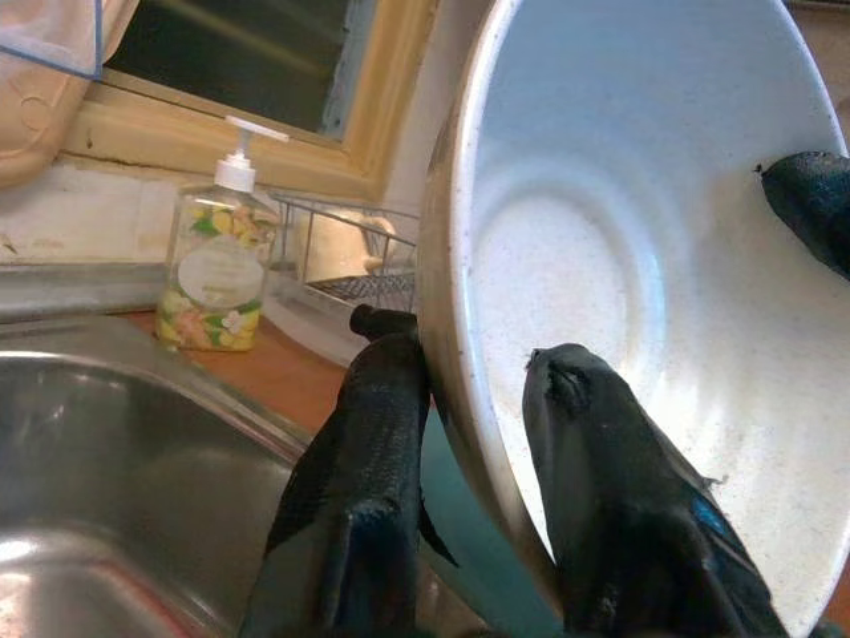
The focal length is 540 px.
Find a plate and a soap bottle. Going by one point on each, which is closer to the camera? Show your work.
Plate: pixel (598, 215), depth ≈ 16.4 cm
Soap bottle: pixel (226, 229), depth ≈ 40.6 cm
Depths: 16.4 < 40.6
Closer to the camera: plate
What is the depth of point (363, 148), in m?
0.773
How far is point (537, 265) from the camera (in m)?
0.151
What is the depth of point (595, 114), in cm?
14.7
